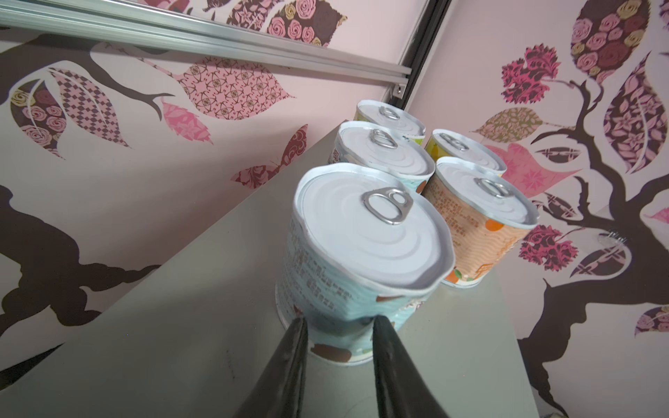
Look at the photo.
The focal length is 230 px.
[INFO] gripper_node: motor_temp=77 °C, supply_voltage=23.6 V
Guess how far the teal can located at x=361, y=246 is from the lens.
~93 mm
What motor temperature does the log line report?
77 °C
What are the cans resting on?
The cans are resting on a plain grey surface.
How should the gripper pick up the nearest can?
Close the fingers gently around its sides, keeping clear of the pull ring and the neighbouring cans.
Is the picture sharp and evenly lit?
Not entirely; it looks somewhat soft and grainy, and the lower part is dimmer than the wall above.
